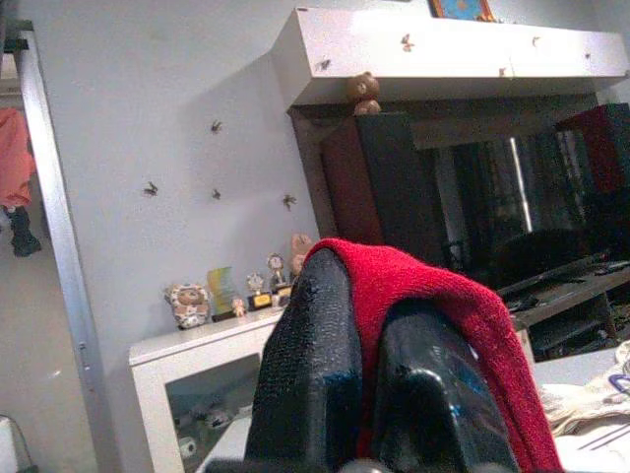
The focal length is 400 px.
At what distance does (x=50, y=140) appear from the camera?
4.269 feet

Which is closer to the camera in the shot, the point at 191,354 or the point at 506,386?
the point at 506,386

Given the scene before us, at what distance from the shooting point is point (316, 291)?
2.73 inches

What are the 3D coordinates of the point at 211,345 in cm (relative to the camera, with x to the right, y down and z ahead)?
(-27.0, 28.2, 102.0)

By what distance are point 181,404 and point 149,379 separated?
0.359 ft

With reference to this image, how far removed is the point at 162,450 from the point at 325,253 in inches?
41.89

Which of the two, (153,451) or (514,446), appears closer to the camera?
(514,446)

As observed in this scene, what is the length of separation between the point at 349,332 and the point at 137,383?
1034 mm

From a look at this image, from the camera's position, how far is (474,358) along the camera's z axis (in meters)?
0.068

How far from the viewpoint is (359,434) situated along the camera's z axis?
0.063 metres

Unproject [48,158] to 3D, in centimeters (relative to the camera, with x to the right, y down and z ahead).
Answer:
(-86.8, -24.8, 129.2)

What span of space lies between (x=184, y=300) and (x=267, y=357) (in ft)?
4.381

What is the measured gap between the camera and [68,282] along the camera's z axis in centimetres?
127.1

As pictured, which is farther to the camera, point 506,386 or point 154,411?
point 154,411

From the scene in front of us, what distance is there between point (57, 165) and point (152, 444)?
0.924 metres

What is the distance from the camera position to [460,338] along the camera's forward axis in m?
0.068

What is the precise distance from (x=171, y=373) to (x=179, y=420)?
125 millimetres

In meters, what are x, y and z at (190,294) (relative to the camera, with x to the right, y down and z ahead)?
(-0.421, 0.197, 1.334)

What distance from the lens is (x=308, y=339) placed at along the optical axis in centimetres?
6.1

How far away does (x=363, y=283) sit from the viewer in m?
0.072

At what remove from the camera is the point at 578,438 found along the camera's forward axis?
0.426 meters
